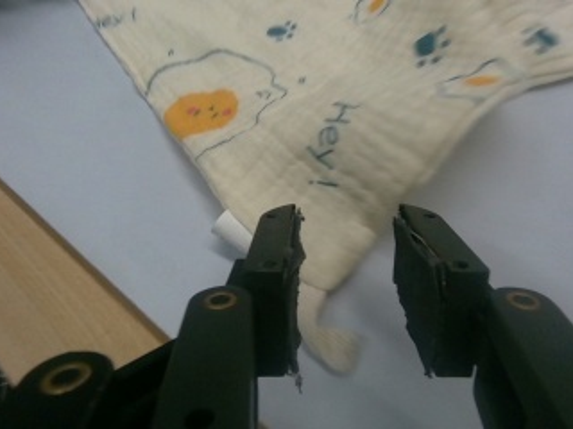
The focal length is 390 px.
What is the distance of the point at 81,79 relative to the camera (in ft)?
0.69

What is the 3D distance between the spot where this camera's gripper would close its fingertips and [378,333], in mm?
39

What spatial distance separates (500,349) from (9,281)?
0.18 m

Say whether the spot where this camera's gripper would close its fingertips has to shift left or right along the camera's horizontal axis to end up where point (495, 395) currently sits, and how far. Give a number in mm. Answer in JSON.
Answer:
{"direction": "right", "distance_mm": 18}

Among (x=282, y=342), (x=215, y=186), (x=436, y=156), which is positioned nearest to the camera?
(x=282, y=342)

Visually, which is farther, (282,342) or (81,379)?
(282,342)

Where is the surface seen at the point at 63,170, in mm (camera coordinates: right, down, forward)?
(-101, -20, 183)

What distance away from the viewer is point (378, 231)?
0.14 meters

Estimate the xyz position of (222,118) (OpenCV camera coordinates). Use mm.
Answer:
(-28, -44, 179)

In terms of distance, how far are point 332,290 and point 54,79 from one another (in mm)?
188

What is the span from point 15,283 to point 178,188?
0.242 ft

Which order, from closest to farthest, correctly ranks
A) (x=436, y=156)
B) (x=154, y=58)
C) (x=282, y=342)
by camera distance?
(x=282, y=342)
(x=436, y=156)
(x=154, y=58)

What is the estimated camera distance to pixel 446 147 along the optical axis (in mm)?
133

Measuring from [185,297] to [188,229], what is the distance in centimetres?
2.8

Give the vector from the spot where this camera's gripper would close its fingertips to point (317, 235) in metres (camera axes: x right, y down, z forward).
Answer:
(-0.005, -0.001, 0.032)

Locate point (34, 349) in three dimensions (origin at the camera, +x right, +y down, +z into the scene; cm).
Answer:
(-9.2, 4.9, 14.8)

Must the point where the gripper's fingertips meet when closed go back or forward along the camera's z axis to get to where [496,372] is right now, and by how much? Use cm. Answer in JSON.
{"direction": "back", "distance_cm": 5.0}

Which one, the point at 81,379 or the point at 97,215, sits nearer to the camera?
the point at 81,379

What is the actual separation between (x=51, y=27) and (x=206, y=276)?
19.7 cm

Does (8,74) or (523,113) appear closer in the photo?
(523,113)

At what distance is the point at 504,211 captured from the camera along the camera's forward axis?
0.442 feet

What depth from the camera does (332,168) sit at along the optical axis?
0.15 meters

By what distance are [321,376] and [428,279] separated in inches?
2.59

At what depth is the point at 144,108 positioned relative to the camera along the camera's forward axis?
7.62 inches

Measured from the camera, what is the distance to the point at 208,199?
0.16 meters

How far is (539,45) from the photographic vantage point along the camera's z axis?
0.17 m

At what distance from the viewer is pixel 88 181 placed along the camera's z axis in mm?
177
